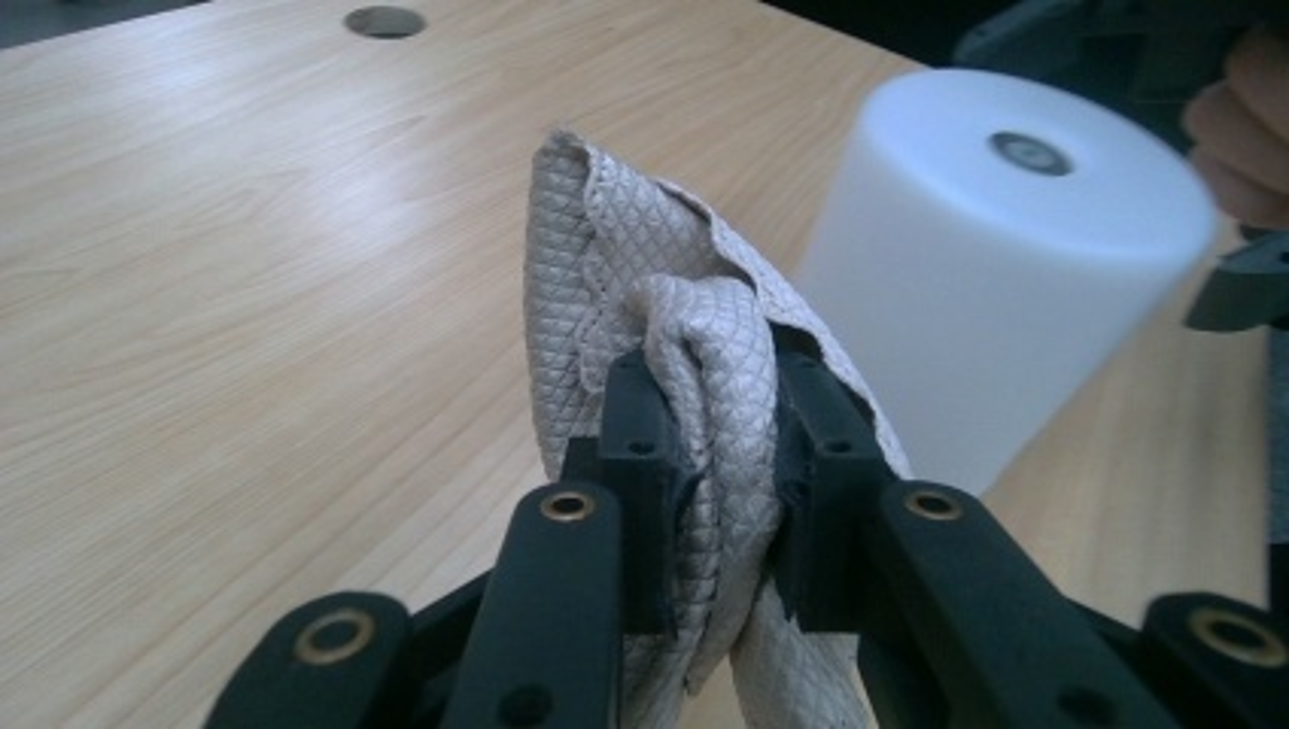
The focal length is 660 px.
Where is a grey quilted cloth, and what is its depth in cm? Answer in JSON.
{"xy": [685, 293], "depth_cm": 9.3}
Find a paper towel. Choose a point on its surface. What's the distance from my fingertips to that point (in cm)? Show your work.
Where the fingertips would meet: at (701, 408), depth ≈ 11.4 cm
Paper towel: at (1016, 223), depth ≈ 13.3 cm
Ahead = object depth - fingertip depth = 13.3 - 11.4 = 1.9 cm
Right of the fingertips ≈ 6.6 cm
Down from the fingertips ≈ -3.6 cm
Distance = √(ahead² + right² + down²) = √(1.9² + 6.6² + (-3.6)²) = 7.8 cm
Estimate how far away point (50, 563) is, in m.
0.179
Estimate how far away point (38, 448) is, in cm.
20.0
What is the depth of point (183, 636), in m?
0.172
